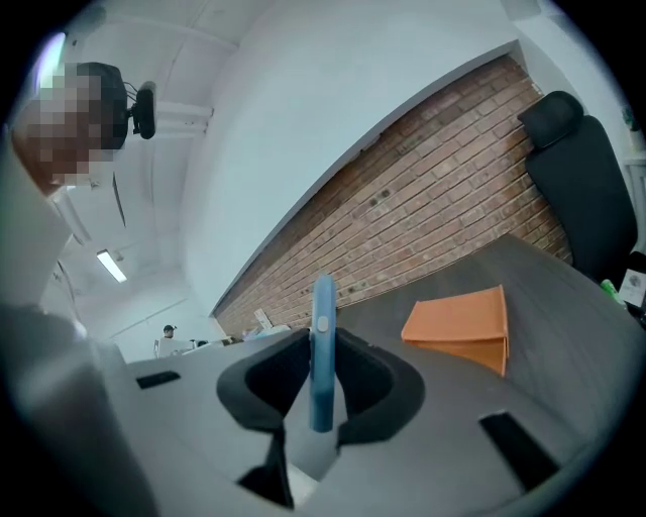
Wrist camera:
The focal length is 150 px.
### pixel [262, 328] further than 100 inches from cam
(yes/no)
No

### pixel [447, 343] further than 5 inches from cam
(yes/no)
Yes

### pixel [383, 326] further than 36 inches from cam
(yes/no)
No

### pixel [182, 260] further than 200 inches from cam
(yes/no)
No

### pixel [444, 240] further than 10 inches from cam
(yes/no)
Yes

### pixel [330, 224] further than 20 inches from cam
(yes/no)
Yes

